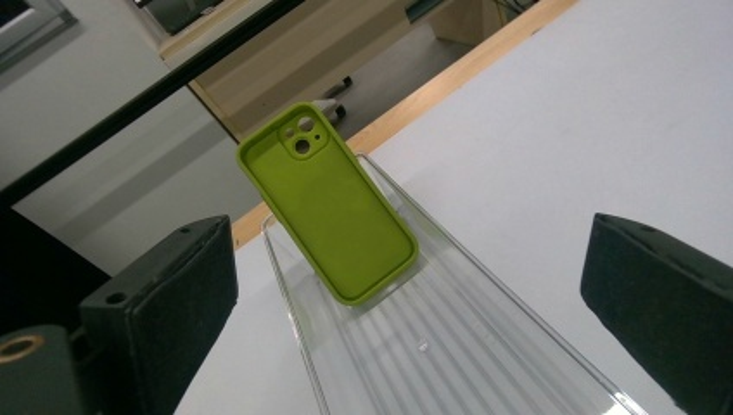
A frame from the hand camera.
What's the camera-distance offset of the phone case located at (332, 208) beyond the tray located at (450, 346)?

about 2.3 inches

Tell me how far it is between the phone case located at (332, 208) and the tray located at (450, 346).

about 5.1 inches

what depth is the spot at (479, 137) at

about 14.2 inches

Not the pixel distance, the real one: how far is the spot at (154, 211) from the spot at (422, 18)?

about 49.4 inches

